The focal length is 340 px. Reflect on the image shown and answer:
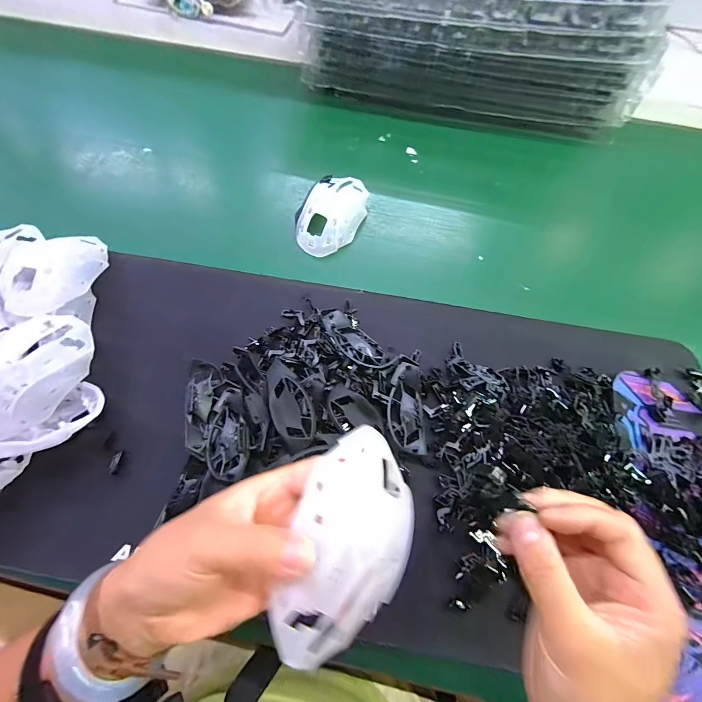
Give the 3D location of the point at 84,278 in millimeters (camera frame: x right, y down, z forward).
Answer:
(-266, -72, 340)

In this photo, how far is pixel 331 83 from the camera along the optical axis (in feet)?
1.644

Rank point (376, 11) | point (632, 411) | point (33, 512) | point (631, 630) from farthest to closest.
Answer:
point (376, 11)
point (632, 411)
point (33, 512)
point (631, 630)

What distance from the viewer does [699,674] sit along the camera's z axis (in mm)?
253

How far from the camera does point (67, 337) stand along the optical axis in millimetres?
299

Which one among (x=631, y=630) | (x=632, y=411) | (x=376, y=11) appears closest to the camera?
(x=631, y=630)

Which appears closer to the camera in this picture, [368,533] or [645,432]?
[368,533]

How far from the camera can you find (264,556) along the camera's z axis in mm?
152

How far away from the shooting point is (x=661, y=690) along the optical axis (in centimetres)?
15.3

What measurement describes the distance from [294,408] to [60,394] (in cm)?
20.3

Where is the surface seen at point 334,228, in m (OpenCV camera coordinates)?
(-0.019, -0.139, 0.385)

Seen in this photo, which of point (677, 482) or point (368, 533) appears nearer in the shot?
point (368, 533)

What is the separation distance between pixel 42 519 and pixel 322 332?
0.284 m

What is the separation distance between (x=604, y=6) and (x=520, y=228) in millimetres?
758

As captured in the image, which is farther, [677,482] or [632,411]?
[632,411]

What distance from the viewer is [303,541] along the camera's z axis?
0.156 meters

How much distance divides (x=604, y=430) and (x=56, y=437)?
1.492 feet

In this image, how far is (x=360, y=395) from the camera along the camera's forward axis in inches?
12.09

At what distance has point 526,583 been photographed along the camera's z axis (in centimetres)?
17.2

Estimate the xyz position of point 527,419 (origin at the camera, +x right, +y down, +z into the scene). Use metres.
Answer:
(0.158, 0.061, 0.304)

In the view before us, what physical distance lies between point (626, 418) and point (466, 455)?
15.5 cm

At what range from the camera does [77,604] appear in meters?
0.187

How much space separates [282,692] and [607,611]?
0.876 ft
